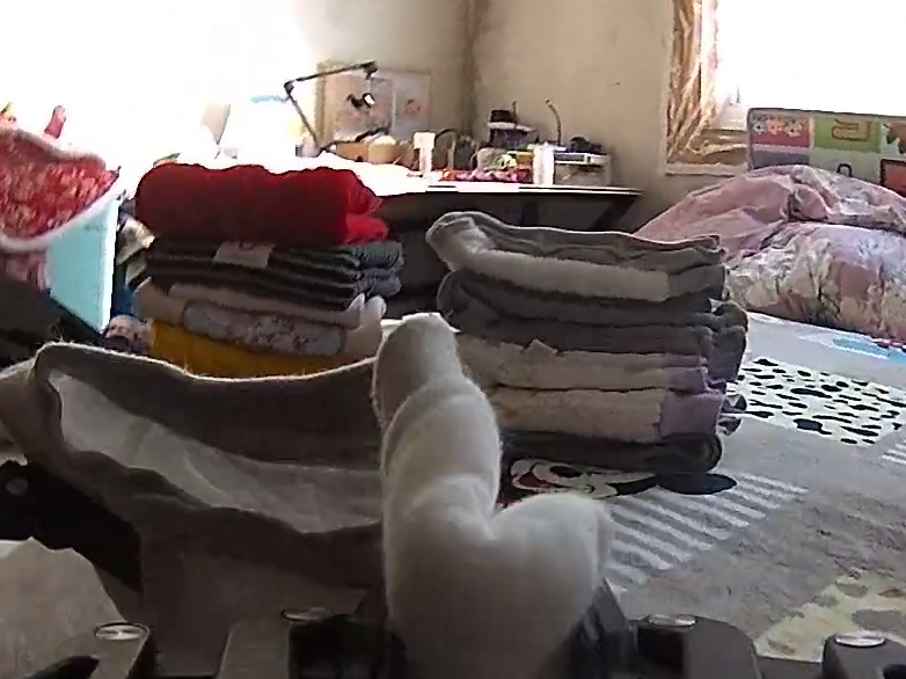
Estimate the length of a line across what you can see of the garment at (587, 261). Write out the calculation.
Physical span ≈ 23.9 cm
Edge pixels: (430, 243), (725, 277)
Apparent span = √((725 − 430)² + (277 − 243)²) = 297 px
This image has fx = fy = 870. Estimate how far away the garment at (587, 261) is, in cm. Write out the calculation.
Distance from the camera = focal length × physical span ÷ apparent span = 870 × 23.9 ÷ 297 = 70.0 cm
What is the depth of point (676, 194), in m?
2.103
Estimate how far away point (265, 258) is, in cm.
68.9
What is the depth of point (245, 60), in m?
2.000
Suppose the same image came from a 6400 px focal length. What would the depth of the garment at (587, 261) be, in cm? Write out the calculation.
Distance from the camera = focal length × physical span ÷ apparent span = 6400 × 23.9 ÷ 297 = 515.0 cm
